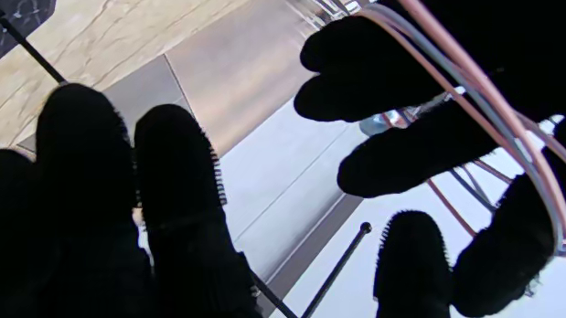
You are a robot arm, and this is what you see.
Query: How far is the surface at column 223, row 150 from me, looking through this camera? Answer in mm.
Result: It's roughly 633 mm from the lens.
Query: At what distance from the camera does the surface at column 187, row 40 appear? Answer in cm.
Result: 66.4 cm from the camera.
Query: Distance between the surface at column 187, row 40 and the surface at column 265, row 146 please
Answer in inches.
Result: That's roughly 7.0 in.
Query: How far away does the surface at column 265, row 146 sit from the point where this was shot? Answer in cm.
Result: Approximately 67.0 cm.
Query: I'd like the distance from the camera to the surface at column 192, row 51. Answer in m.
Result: Estimated at 0.661 m.
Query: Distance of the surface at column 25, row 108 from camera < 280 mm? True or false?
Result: False
